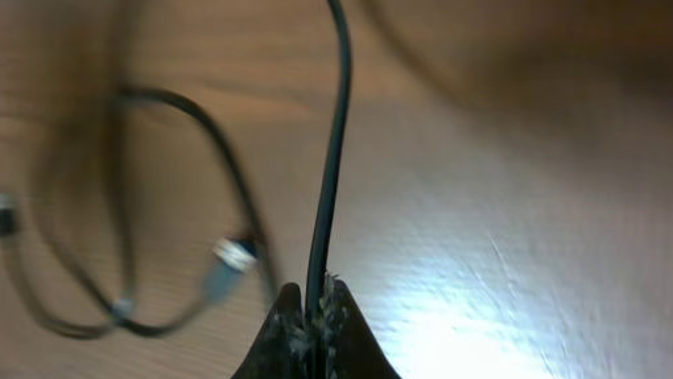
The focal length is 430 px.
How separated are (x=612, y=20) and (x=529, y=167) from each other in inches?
1.95

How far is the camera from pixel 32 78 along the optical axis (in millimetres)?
265

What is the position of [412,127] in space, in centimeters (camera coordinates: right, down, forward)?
(2.8, -2.3, 16.3)

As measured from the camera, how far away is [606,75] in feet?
0.443

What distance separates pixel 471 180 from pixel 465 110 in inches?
0.98

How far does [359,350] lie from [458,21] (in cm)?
12.2

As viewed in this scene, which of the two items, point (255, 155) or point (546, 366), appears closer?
point (546, 366)

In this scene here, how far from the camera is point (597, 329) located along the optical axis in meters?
0.147

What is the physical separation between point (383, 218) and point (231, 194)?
7.7 cm

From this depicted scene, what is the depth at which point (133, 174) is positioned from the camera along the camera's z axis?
0.234 meters

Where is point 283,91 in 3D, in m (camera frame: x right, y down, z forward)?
(-0.024, -0.043, 0.185)

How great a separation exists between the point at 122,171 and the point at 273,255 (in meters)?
0.110

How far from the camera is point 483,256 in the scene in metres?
0.159

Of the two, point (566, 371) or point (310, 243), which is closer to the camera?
point (566, 371)

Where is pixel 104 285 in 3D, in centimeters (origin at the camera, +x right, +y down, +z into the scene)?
(-14.6, 6.1, 26.0)

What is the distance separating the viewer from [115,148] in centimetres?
23.8

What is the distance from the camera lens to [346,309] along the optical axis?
8.9 centimetres

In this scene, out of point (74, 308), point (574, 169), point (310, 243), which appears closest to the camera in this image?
point (574, 169)

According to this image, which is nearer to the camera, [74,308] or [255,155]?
[255,155]

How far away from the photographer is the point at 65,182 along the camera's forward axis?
10.40 inches

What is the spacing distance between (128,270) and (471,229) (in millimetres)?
197

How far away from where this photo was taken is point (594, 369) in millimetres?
149

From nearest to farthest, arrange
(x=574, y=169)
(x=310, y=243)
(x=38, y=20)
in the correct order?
(x=574, y=169), (x=310, y=243), (x=38, y=20)
